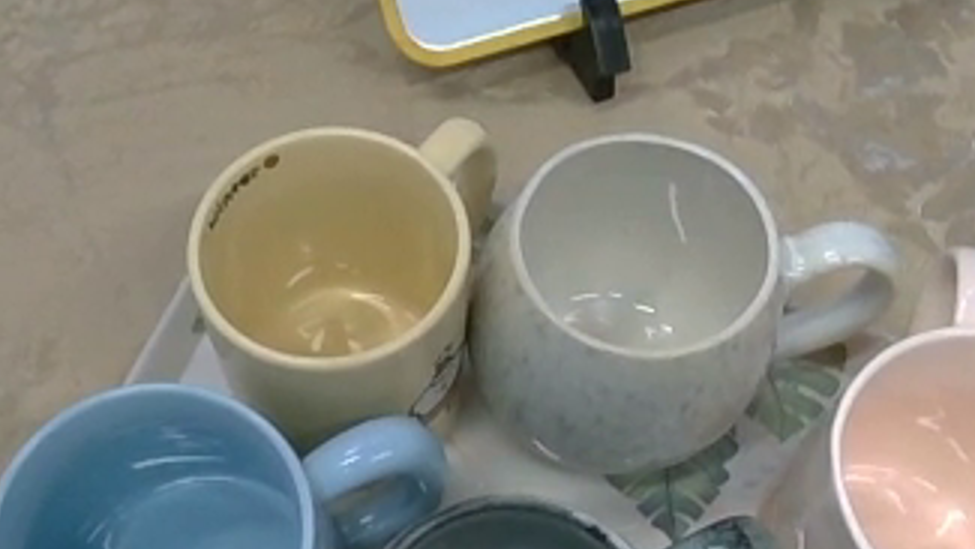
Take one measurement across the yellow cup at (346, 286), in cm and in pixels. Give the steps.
Actual span: about 8.7 cm
Edges: (337, 131), (355, 421)
Span in the image = sqrt((355 - 337)^2 + (421 - 131)^2) = 291 px
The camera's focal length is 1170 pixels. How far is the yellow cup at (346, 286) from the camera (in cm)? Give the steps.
Depth = focal length * actual span / span in the image = 1170 * 8.7 / 291 = 35.0 cm
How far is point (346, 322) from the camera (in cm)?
40.0
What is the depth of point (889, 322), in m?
0.419
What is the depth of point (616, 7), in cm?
43.5
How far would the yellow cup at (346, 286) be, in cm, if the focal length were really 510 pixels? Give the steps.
Depth = focal length * actual span / span in the image = 510 * 8.7 / 291 = 15.2 cm
